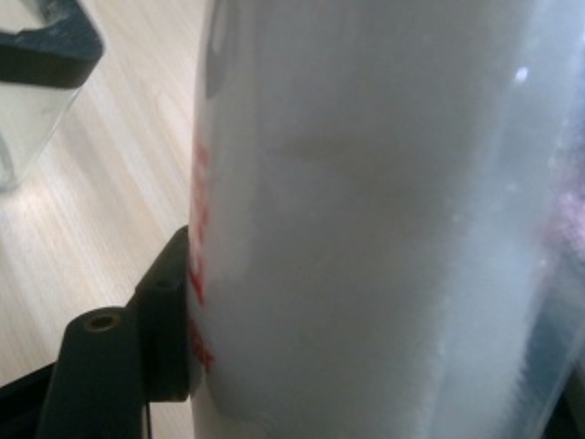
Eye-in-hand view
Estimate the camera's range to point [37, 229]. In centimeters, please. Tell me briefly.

Point [37, 229] sits 17.0 cm from the camera.

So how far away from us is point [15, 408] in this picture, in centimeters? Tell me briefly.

The z-distance from the camera to point [15, 408] is 6.5 cm.

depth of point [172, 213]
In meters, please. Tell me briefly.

The distance between the lens and point [172, 213] is 0.236 m.

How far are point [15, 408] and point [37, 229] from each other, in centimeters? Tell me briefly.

Taking depth into account, point [15, 408] and point [37, 229] are 12.7 cm apart.

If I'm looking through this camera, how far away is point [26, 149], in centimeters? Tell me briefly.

In this image, the depth of point [26, 149] is roughly 17.2 cm.

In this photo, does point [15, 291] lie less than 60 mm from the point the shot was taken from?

nope

